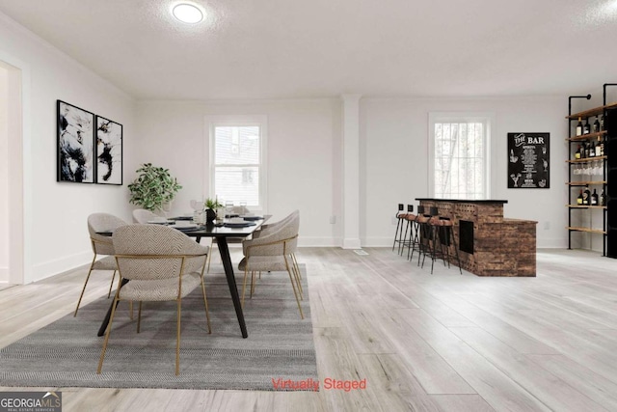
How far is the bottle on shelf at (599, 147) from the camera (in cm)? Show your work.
Edges: (599, 136), (599, 156)
Physical size ~ 35.2 cm
Apparent size = 156 - 136 = 20 px
Focal length ~ 320 px
Distance from the camera = focal length * physical size / apparent size = 320 * 35.2 / 20 = 563.2 cm
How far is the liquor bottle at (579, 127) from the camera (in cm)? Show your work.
Edges: (579, 117), (579, 136)
Physical size ~ 35.8 cm
Apparent size = 136 - 117 = 19 px
Distance from the camera = focal length * physical size / apparent size = 320 * 35.8 / 19 = 602.9 cm
